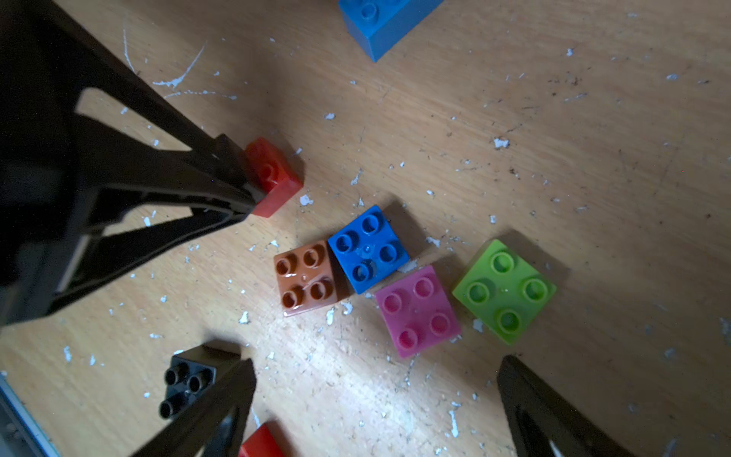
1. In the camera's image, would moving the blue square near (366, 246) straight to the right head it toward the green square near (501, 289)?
yes
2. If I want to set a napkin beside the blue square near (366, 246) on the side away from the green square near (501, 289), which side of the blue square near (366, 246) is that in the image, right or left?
left
